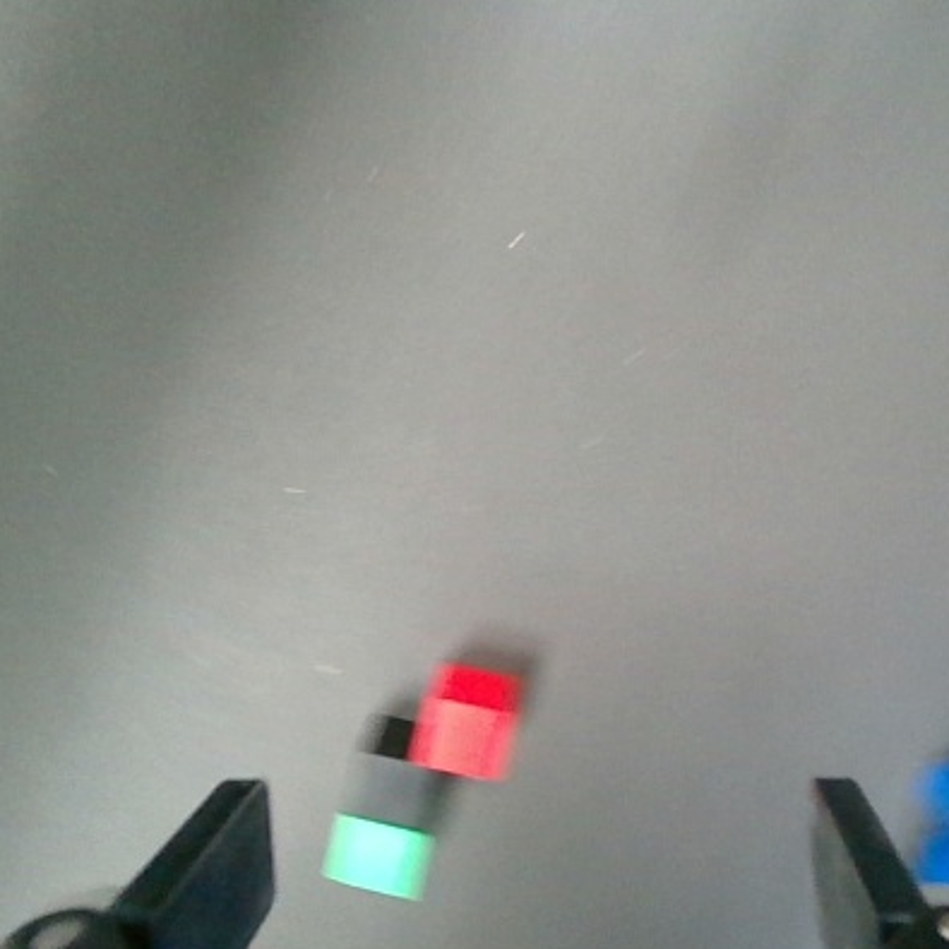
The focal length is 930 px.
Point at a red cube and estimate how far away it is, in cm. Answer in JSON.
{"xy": [467, 724], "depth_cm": 40.2}
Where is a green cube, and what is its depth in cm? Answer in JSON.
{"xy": [375, 856], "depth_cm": 41.2}
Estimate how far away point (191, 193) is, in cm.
37.7
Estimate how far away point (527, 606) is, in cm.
42.6
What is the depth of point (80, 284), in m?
0.385
